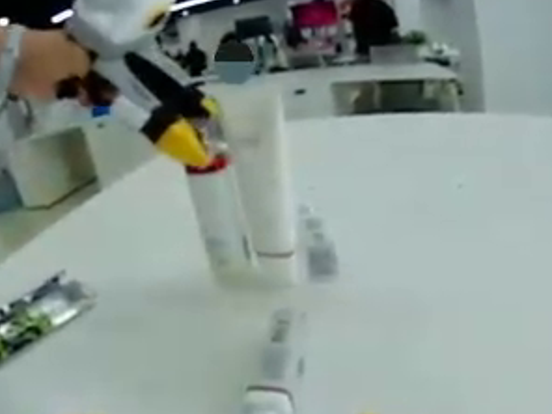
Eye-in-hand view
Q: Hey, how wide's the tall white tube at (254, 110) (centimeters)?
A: 4.7
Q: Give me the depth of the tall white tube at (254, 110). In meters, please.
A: 0.306
